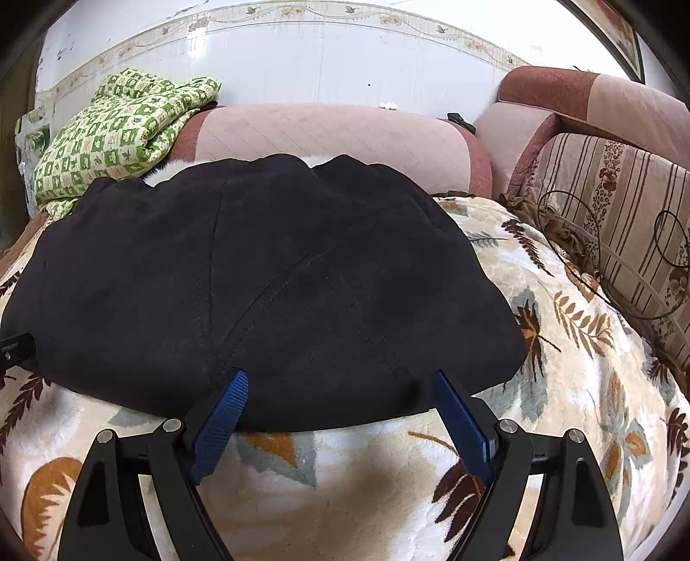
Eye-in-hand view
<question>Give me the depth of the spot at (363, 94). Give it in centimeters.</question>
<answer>Along the camera's viewing axis, the spot at (363, 94) is 63.5 centimeters out.</answer>
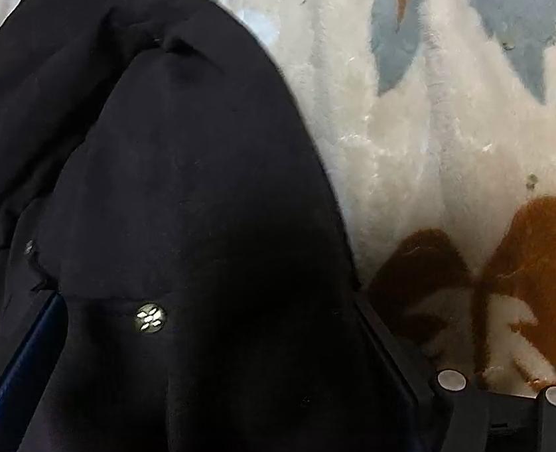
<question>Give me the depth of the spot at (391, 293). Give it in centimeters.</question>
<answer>Along the camera's viewing axis, the spot at (391, 293) is 12.3 centimeters out.</answer>
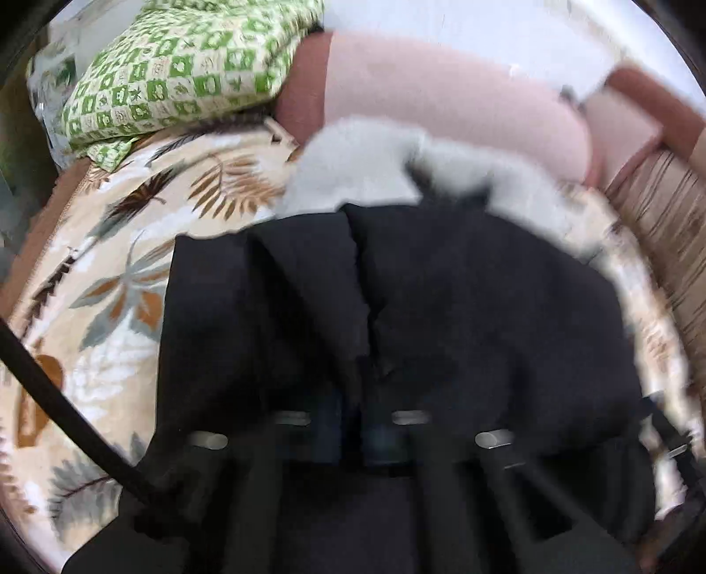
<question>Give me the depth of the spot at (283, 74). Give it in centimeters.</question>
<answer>Along the camera's viewing axis, the spot at (283, 74) is 31.7 centimeters out.</answer>
